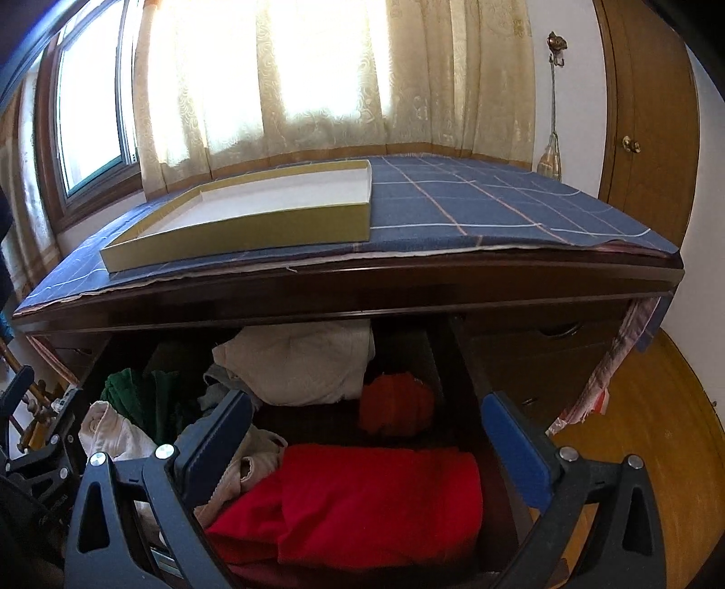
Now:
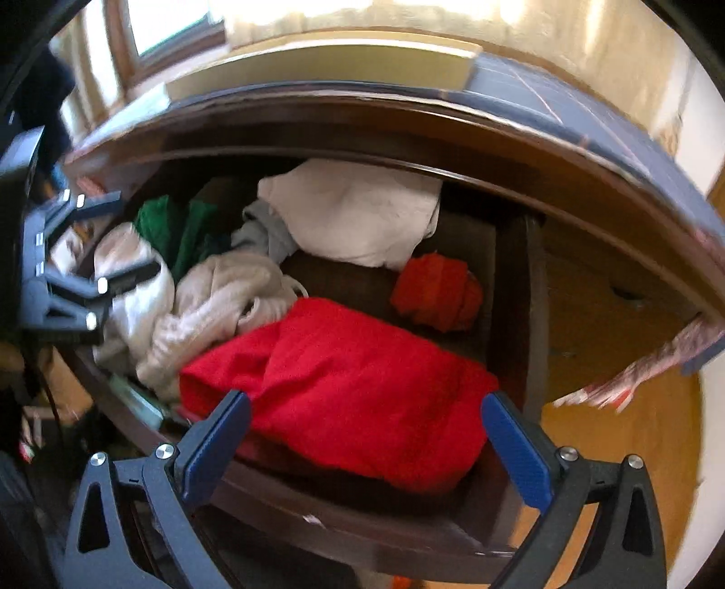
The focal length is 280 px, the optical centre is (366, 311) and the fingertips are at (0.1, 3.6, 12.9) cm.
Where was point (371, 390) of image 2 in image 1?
[376, 501]
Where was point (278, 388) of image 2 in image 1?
[302, 525]
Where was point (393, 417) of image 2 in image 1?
[401, 514]
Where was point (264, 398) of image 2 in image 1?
[292, 536]
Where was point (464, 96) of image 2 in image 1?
[373, 242]
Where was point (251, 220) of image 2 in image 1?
[213, 384]
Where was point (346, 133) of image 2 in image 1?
[278, 300]
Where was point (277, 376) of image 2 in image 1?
[297, 516]
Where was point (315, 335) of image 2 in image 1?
[312, 474]
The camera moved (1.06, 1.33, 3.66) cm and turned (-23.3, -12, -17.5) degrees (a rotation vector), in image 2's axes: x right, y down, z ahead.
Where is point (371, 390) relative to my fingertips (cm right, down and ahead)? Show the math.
Same point in image 1: (376, 501)
Lens distortion: too large to triangulate
Estimated depth ≈ 14.0 cm
Right of the camera ≈ 0.3 cm
Down from the camera ≈ 4.1 cm
Offset = (right, down, depth) - fingertips = (0.3, 4.1, 14.0) - (0.1, 3.6, 12.9) = (0.2, 0.5, 1.1) cm
Between the fingers? maybe
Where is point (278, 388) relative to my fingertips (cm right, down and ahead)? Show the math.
Same point in image 1: (302, 525)
Lens distortion: too large to triangulate
Estimated depth ≈ 13.3 cm
Right of the camera ≈ -4.4 cm
Down from the camera ≈ 3.9 cm
Offset = (right, down, depth) - fingertips = (-4.4, 3.9, 13.3) - (0.1, 3.6, 12.9) = (-4.5, 0.3, 0.4) cm
Between the fingers? maybe
